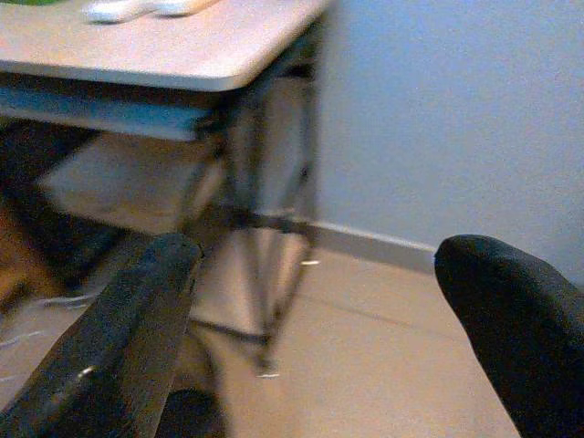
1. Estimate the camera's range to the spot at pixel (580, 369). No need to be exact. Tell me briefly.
The camera sees the spot at pixel (580, 369) at a depth of 6 centimetres.
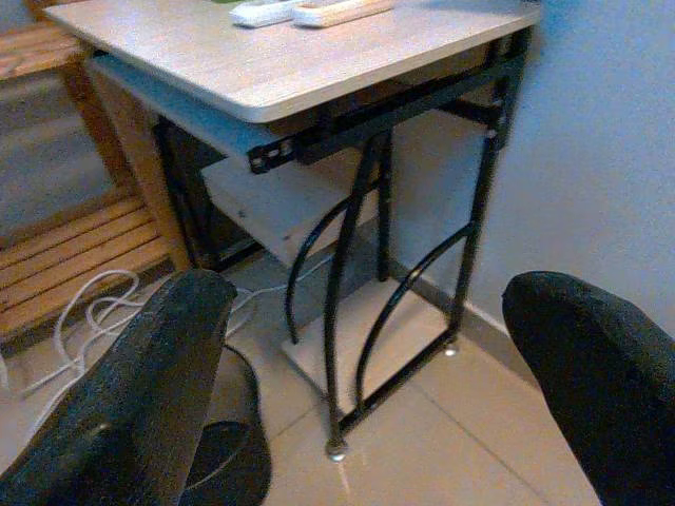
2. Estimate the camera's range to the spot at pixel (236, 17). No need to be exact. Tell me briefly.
The camera sees the spot at pixel (236, 17) at a depth of 51 centimetres.
